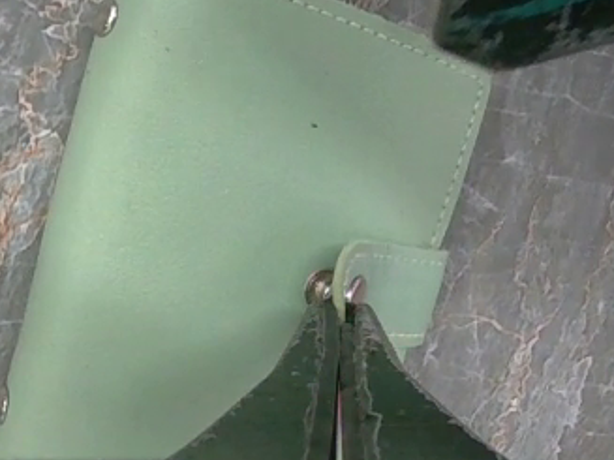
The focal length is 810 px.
In three-dimensional space, how far apart are point <192, 316> and point <59, 322>? (in inches) Just the number.
0.9
Find the depth of point <211, 147>. (in inches) Just the number.
5.8
How far is point <260, 457> from where the picture was taken? (in inches) Just the number.
3.1
What distance separates point <32, 291> from the camera? (in inches) Just the number.
6.1
Range to point <46, 297>? (in inches) Just the number.
6.0
